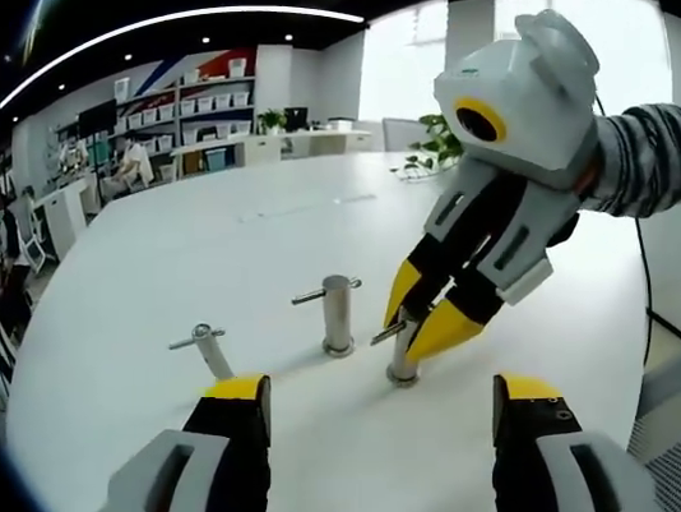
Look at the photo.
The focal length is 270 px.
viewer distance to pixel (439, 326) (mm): 138
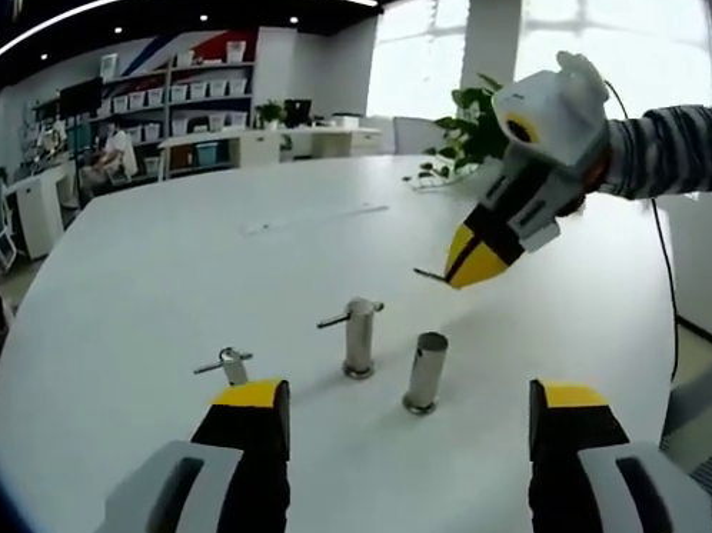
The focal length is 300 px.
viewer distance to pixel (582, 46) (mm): 1460
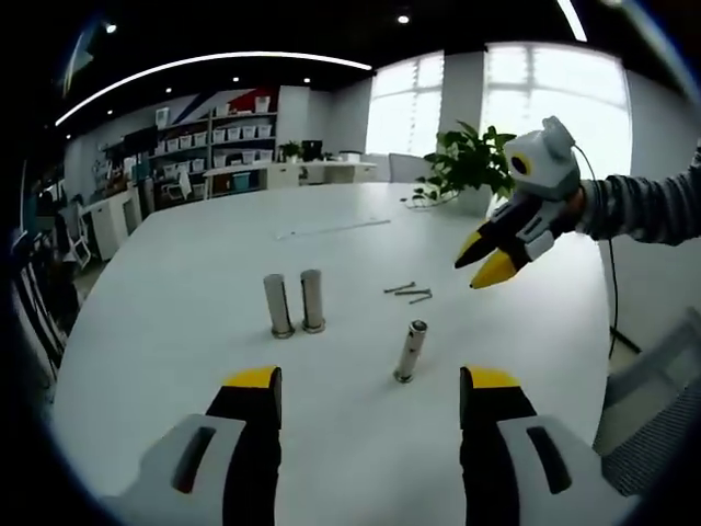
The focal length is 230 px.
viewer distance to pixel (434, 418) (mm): 153
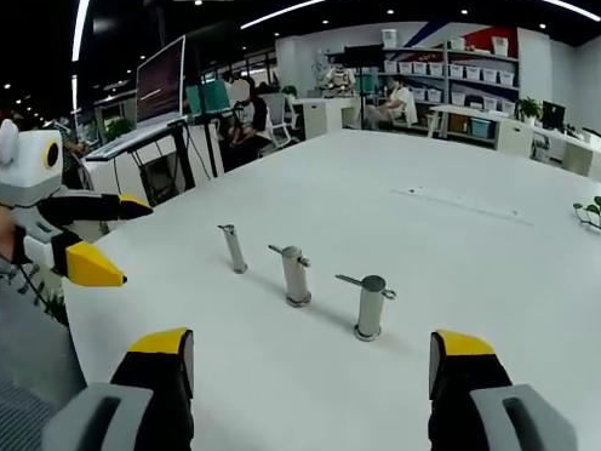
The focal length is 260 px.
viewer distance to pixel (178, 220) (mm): 463
